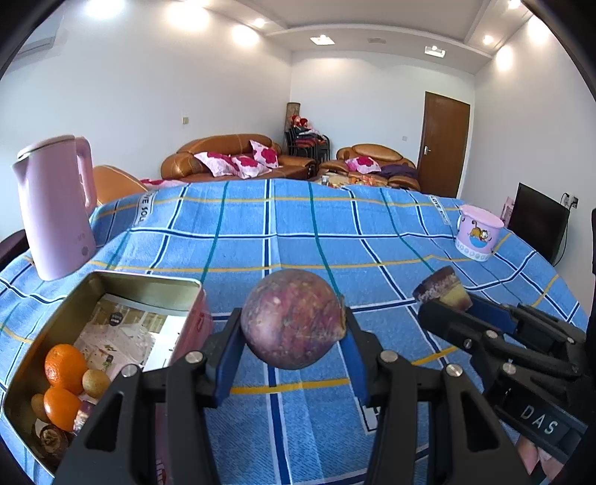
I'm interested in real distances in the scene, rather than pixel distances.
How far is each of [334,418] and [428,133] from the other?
4439mm

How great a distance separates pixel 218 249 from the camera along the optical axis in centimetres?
31.2

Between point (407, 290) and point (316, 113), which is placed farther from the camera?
point (316, 113)

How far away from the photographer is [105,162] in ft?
4.847

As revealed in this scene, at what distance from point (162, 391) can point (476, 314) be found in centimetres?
17.5

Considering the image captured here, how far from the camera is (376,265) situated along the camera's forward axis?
30.0cm

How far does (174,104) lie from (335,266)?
2726 mm

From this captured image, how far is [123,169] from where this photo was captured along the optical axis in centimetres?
168.9

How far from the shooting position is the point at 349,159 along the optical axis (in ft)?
11.265

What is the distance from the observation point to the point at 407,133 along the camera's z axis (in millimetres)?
3248

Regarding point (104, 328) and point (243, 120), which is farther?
point (243, 120)

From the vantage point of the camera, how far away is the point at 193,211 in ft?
1.149

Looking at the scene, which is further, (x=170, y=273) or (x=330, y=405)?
(x=170, y=273)

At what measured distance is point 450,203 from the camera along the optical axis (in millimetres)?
452

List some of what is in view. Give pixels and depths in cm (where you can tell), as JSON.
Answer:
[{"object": "blue checked cloth", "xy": [298, 243], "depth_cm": 33.4}, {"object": "pink cartoon cup", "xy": [479, 233], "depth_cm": 31.1}, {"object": "open metal tin", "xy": [142, 284], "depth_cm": 18.8}, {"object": "pink kettle", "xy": [56, 205]}, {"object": "round purple passion fruit", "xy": [292, 319], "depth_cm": 9.0}]

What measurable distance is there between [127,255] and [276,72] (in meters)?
4.359

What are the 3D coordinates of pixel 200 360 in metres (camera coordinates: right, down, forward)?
(-0.034, 0.039, 0.073)

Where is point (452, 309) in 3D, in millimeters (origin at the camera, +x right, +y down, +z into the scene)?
(86, 29, 97)
